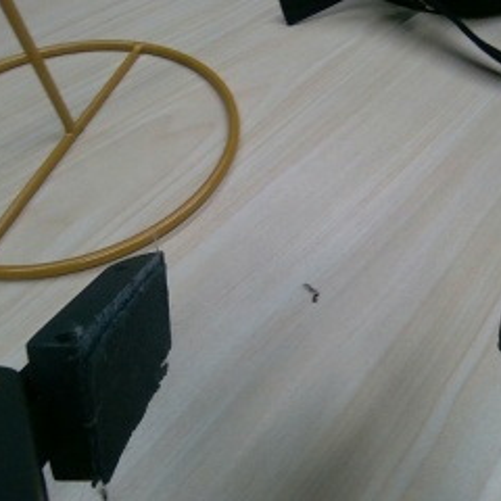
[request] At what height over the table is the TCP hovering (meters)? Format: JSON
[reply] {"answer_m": 0.051}
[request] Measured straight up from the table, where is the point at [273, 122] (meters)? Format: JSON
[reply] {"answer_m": 0.000}
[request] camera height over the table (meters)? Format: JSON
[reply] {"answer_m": 0.148}
